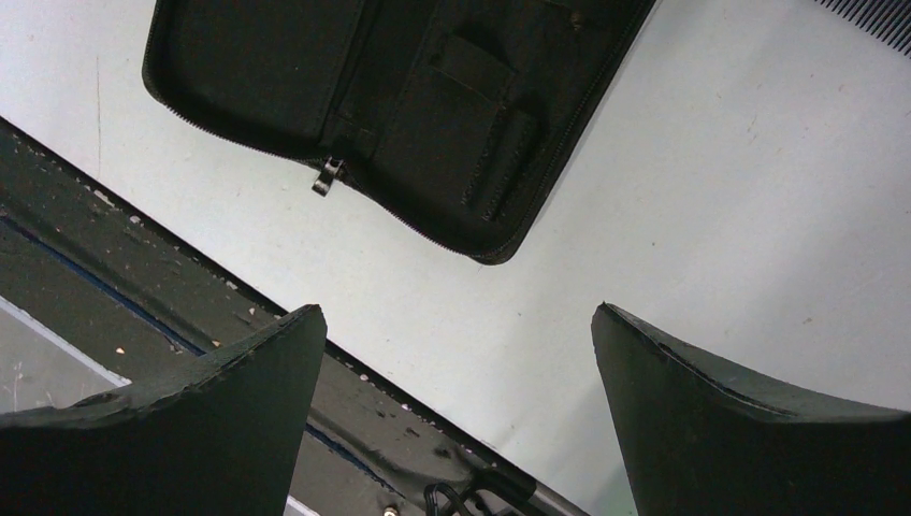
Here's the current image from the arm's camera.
the black case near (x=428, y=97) camera distance: 23.4 centimetres.
sideways move to the black case: Left: 1.5 centimetres.
